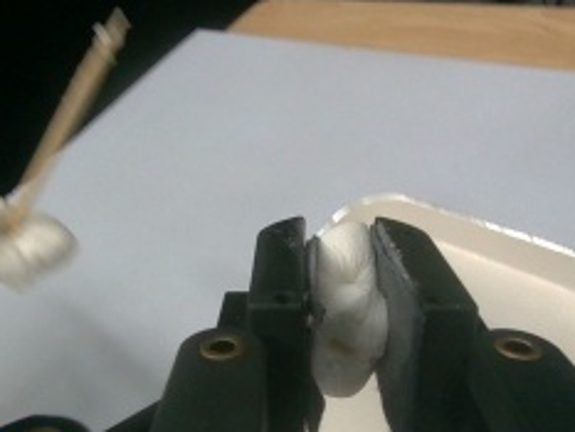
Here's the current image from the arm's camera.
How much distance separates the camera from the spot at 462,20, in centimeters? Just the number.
44.1
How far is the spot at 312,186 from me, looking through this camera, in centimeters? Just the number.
34.0
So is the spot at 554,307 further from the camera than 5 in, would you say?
yes
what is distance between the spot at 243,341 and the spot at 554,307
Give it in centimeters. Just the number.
20.0
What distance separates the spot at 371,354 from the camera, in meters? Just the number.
0.090
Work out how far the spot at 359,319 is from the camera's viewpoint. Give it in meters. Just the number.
0.090
